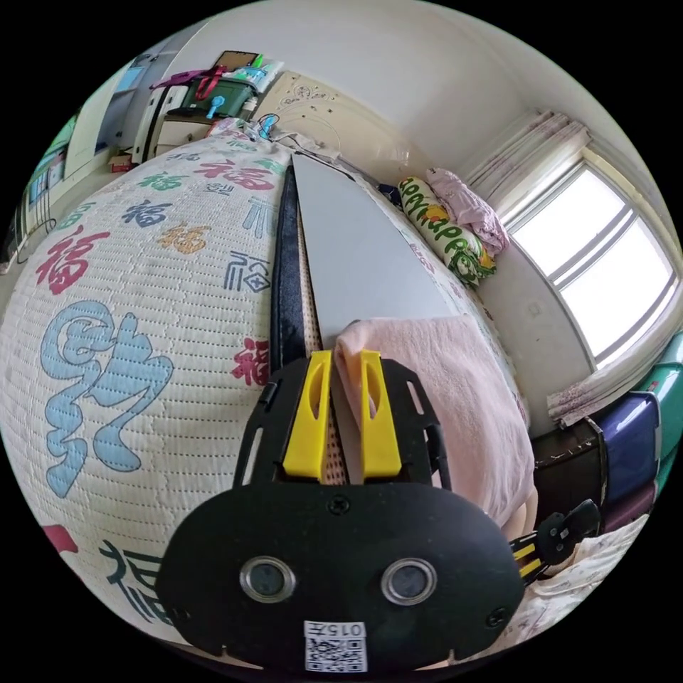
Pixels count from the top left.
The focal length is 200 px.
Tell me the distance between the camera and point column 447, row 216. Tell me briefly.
About 1.57m.
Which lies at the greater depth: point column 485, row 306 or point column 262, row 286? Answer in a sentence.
Point column 485, row 306 is farther.
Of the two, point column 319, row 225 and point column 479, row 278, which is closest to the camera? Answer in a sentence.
Point column 319, row 225 is nearer the lens.
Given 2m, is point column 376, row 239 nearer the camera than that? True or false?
True.
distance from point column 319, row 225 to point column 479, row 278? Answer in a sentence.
It comes to 2.16m.
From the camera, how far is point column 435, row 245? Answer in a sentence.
I'd say 1.63m.
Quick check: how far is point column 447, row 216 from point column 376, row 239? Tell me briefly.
Around 1.56m.
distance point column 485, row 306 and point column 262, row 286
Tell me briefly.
Looks like 2.44m.
